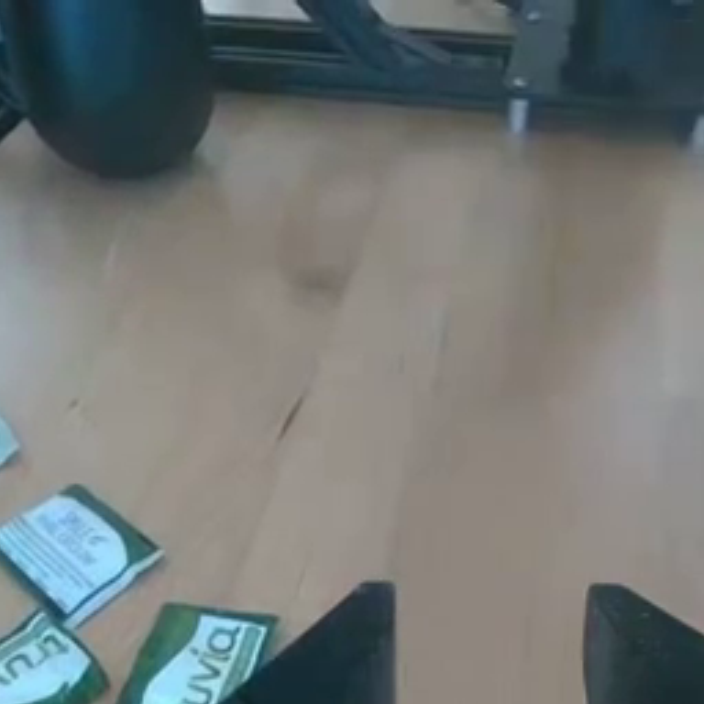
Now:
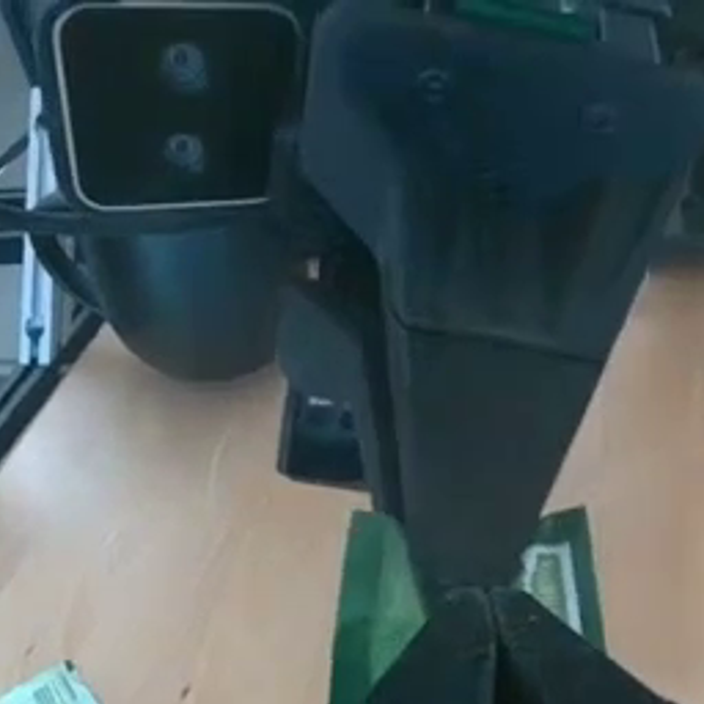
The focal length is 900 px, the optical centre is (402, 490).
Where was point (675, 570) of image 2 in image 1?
[509, 344]
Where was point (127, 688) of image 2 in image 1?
[21, 401]
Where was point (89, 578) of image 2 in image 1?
out of view
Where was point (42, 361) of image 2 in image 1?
out of view
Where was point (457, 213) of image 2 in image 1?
out of view
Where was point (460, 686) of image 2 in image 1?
on the gripper
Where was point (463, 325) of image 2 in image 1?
out of view
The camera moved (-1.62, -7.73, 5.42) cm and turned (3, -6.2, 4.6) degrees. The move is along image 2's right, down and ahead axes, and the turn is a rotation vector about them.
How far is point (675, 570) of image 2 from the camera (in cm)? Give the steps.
Same point in image 1: (509, 344)
Lens distortion: small
With the camera's turn undone = (509, 344) rotated by (-3, 6.2, -4.6) degrees = (598, 378)
Disparity in y = 378 - 570 = -192 px
Pixels from centre = 378 - 490 = -112 px
Depth = (focal length × move down - pixels from centre × move ahead) / disparity = (900 × (-7.73) - (-112) × 5.42) / (-192) = (-6957 - (-607.04)) / (-192) = -6349.96 / (-192) = 33.1 cm
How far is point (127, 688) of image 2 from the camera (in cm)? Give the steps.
Same point in image 1: (21, 401)
Lens distortion: small
With the camera's turn undone = (21, 401) rotated by (-3, 6.2, -4.6) degrees = (128, 477)
Disparity in y = 477 - 688 = -211 px
Pixels from centre = 477 - 490 = -13 px
Depth = (focal length × move down - pixels from centre × move ahead) / disparity = (900 × (-7.73) - (-13) × 5.42) / (-211) = (-6957 - (-70.46)) / (-211) = -6886.54 / (-211) = 32.6 cm
